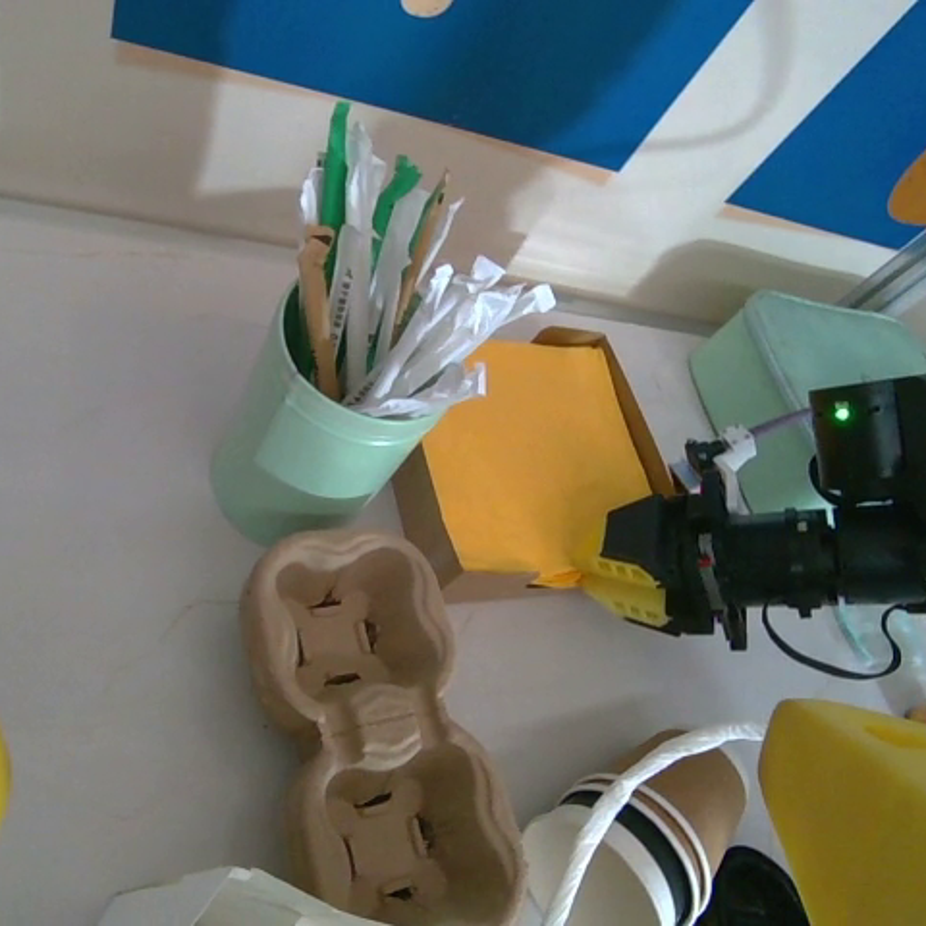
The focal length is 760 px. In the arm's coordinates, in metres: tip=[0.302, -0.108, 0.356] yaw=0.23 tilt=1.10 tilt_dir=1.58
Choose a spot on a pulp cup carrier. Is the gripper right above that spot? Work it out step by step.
Pulp cup carrier: at (369, 716)
Going straight down, the gripper lands at: (100, 923)
Error right in the picture ≈ 0.103 m
Error up in the picture ≈ 0.086 m
Picture right, in the arm's axes = (cos(yaw), sin(yaw)) = (cos(0.23), sin(0.23)) = (0.974, 0.228)
Picture up, in the arm's axes = (-sin(yaw), cos(yaw)) = (-0.228, 0.974)
Move = error right × picture right + error up × picture up = 0.103 × (0.974, 0.228) + 0.086 × (-0.228, 0.974) = (0.081, 0.107) m
New position = tip + move = (0.302, -0.108) + (0.081, 0.107) = (0.383, -0.001) m
Length of the move = √(0.081² + 0.107²) = 0.134 m
Lined up (within 0.02 m)? 0.134 ≥ 0.02, so no
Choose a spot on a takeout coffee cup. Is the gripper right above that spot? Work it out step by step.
Takeout coffee cup: at (658, 836)
Going straight down, the gripper lands at: (100, 923)
Error right in the picture ≈ 0.262 m
Error up in the picture ≈ 0.038 m
Picture right, in the arm's axes = (cos(yaw), sin(yaw)) = (cos(0.23), sin(0.23)) = (0.974, 0.228)
Picture up, in the arm's axes = (-sin(yaw), cos(yaw)) = (-0.228, 0.974)
Move = error right × picture right + error up × picture up = 0.262 × (0.974, 0.228) + 0.038 × (-0.228, 0.974) = (0.247, 0.097) m
New position = tip + move = (0.302, -0.108) + (0.247, 0.097) = (0.549, -0.011) m
Length of the move = √(0.247² + 0.097²) = 0.265 m
Lined up (within 0.02 m)? 0.265 ≥ 0.02, so no
